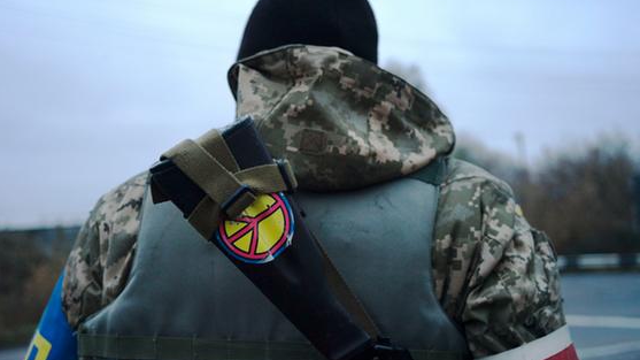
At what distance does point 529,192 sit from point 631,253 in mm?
4625

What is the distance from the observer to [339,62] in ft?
4.62

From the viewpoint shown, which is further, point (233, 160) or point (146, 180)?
point (146, 180)

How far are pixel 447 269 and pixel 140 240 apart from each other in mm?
646

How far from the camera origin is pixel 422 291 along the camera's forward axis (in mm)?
1327

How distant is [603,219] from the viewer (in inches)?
983

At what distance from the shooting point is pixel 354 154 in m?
1.36

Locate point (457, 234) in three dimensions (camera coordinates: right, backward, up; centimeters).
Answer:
(27, -136, -10)

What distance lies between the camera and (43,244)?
51.7ft

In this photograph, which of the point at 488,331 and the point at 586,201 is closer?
the point at 488,331

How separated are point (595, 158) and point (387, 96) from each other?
2753 centimetres

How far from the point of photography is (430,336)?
1.31 m

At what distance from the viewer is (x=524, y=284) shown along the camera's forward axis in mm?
1314

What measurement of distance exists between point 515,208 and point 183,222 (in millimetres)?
681

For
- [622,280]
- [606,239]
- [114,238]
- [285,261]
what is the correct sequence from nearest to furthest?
[285,261] → [114,238] → [622,280] → [606,239]

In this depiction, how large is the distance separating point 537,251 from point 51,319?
3.66 ft

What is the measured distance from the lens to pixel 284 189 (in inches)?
48.2

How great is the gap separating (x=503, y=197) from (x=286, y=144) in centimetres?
45

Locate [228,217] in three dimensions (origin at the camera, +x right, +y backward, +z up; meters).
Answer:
(-0.16, -1.22, -0.07)

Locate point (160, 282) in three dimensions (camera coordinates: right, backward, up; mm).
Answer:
(-332, -1434, -212)

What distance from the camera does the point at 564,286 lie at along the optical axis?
16397 mm

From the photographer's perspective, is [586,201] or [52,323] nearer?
[52,323]

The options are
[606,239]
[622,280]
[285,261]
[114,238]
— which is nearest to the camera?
[285,261]
